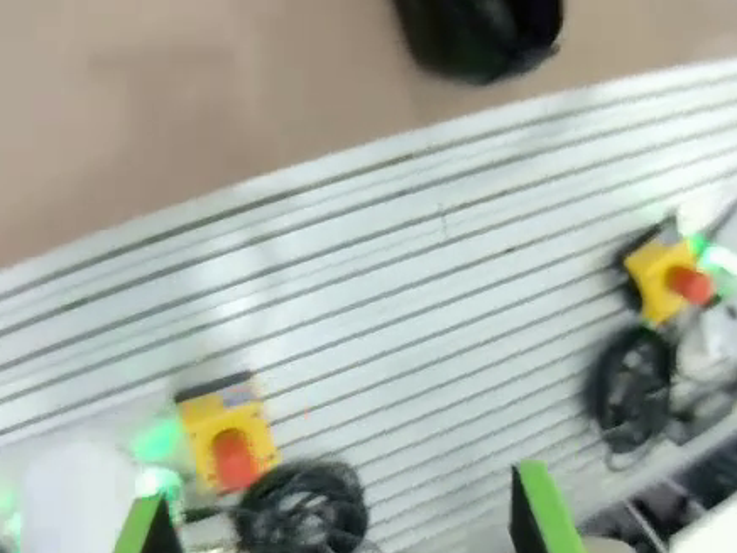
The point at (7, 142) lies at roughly 31.2 cm from the camera.
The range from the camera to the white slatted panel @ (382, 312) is 58.9 cm.
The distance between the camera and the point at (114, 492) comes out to 47.3 cm.
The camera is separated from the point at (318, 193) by 53.1 cm.
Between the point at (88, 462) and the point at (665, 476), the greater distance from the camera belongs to the point at (665, 476).
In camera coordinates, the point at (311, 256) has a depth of 54.7 cm.
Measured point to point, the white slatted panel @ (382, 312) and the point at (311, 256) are 9.3 cm apart.
